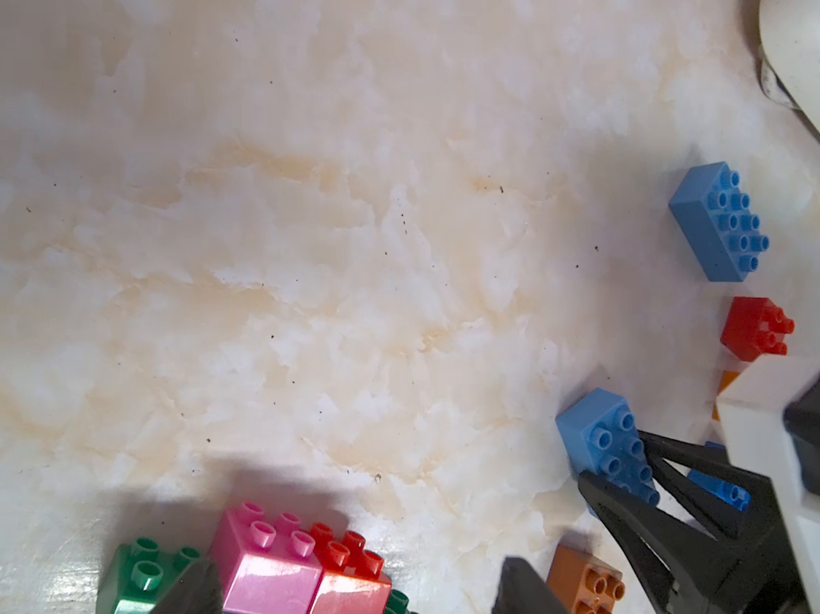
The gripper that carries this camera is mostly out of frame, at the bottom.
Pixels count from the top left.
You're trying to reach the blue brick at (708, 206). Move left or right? Pretty sure it's right.
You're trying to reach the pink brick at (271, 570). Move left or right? Pretty sure it's left.
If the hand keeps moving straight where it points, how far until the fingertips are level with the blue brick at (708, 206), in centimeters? Roughly 21.1 centimeters ahead of the tips.
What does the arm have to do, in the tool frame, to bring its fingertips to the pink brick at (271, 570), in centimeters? You'd move 2.7 centimeters to the left, 5.7 centimeters down and 4.8 centimeters forward.
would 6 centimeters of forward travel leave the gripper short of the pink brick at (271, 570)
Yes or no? No.
